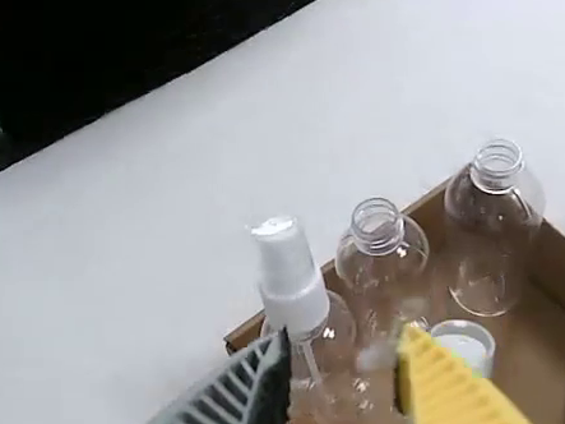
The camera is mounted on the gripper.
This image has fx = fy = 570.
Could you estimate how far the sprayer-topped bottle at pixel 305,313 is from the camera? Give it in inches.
7.7 in
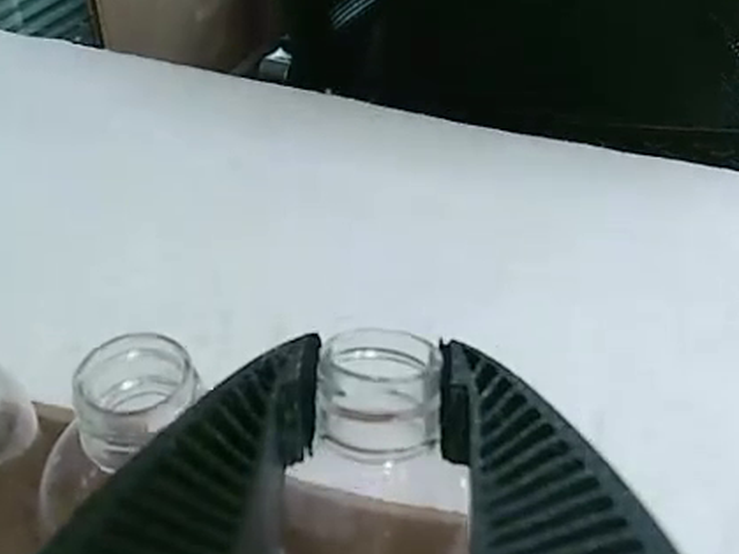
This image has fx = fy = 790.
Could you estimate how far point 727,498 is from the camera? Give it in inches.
10.0 in
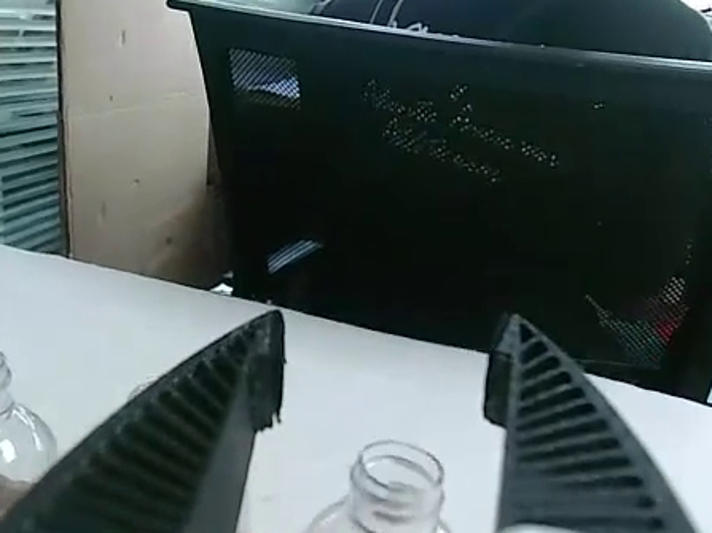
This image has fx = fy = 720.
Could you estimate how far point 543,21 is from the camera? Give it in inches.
25.2 in
